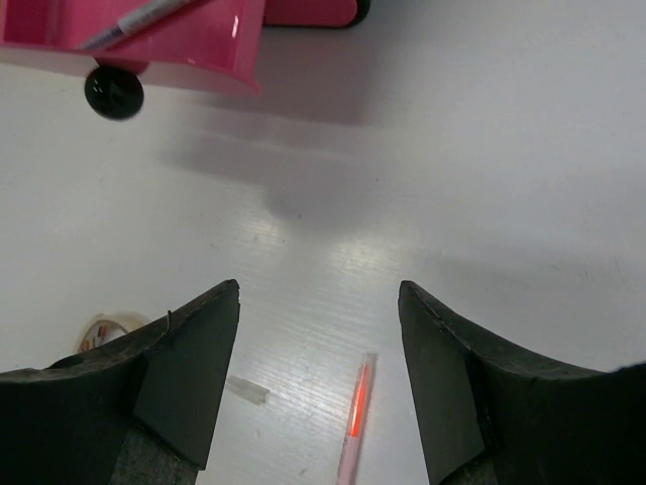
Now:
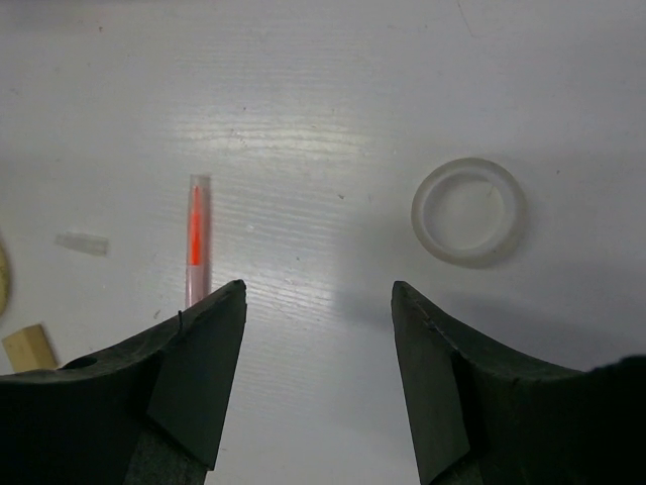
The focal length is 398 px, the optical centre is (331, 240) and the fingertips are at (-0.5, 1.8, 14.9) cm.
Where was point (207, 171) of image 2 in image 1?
[377, 352]
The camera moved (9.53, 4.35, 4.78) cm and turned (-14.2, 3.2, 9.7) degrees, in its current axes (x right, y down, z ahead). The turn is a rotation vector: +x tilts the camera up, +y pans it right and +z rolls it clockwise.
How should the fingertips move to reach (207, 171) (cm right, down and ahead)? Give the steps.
Match in image 1: (377, 352)
Lens distortion: small
Without the rotation = (377, 352) rotated by (14.2, -3.2, -9.7) degrees = (363, 244)
Disparity in x = 363 - 207 = 156 px
Pixels from centre = 363 - 331 = 32 px
Depth = (focal length * move right - pixels from centre * move ahead) / disparity = (398 * 9.53 - 32 * 4.78) / 156 = (3792.94 - 152.96) / 156 = 3639.98 / 156 = 23.3 cm
Right of the camera = (x - centre x) * depth / focal length = (207 - 331) * 23.3 / 398 = -7.3 cm
Down from the camera = (y - centre y) * depth / focal length = (171 - 240) * 23.3 / 398 = -4.0 cm
From the fingertips = (right, down, depth) - fingertips = (-7.3, -4.0, 23.3) - (-0.5, 1.8, 14.9) = (-6.8, -5.8, 8.4) cm
Would the fingertips close on that exact spot? no
